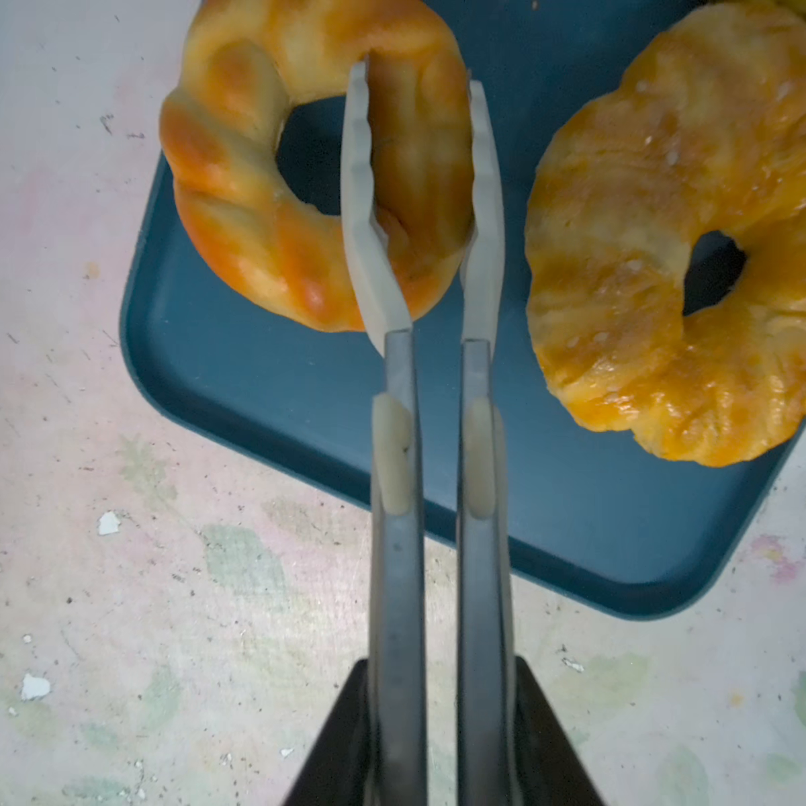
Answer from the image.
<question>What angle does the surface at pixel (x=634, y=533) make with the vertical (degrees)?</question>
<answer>90 degrees</answer>
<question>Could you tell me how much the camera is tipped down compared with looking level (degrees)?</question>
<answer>81 degrees</answer>
